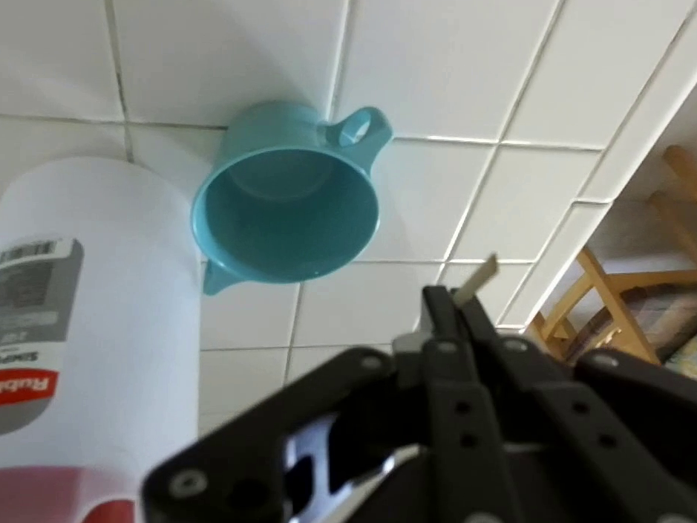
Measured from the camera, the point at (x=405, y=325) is 0.481m away.
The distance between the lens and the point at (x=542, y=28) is 0.290m.
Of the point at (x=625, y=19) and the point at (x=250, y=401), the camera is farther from the point at (x=250, y=401).
